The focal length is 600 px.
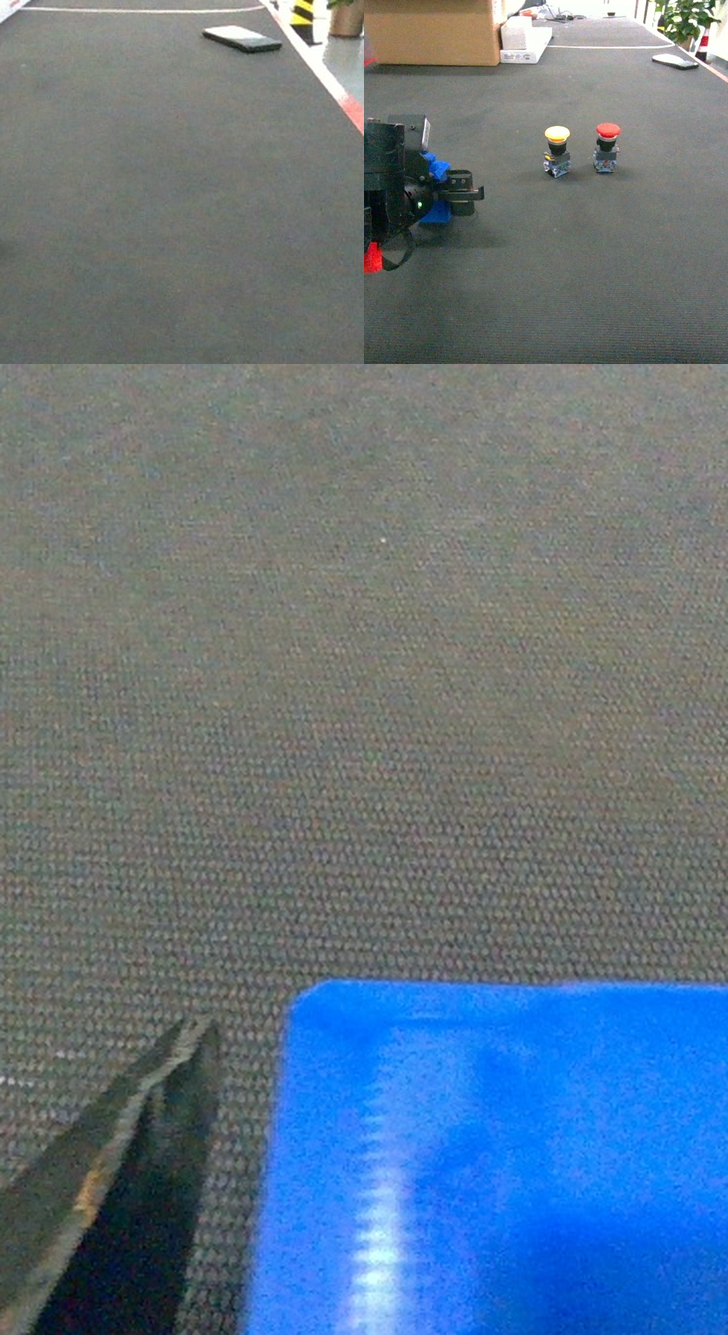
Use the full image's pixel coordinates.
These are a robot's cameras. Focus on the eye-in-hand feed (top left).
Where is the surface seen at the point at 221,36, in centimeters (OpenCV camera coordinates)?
(7.2, -27.5, 118.5)

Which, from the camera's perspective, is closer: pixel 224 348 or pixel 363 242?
pixel 224 348

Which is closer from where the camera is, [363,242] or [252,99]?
[363,242]

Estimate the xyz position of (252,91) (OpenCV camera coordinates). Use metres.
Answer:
(0.105, -0.135, 0.942)

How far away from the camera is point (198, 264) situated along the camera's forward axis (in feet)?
1.677

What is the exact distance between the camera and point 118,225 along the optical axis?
56.4 cm

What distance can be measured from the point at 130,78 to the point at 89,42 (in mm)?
231

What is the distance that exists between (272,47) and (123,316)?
811 mm

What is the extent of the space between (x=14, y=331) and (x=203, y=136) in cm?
42.3

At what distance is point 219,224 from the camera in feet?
1.895

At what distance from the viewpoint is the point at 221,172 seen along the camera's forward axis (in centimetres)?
68.4

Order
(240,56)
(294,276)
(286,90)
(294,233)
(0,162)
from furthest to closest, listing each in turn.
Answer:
(240,56)
(286,90)
(0,162)
(294,233)
(294,276)

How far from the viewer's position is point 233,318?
1.472 feet

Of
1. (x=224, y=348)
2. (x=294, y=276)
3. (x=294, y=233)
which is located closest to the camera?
(x=224, y=348)

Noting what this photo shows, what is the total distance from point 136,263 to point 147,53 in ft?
2.219

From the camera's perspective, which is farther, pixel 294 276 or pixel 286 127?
pixel 286 127

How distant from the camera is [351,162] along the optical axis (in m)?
0.725

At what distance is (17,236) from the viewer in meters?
0.535

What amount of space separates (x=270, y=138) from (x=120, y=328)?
420 millimetres

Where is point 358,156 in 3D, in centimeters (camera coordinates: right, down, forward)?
(21.1, -2.9, 74.5)

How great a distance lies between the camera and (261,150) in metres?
0.748

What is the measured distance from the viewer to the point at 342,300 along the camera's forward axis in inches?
18.79

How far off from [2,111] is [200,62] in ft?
1.259
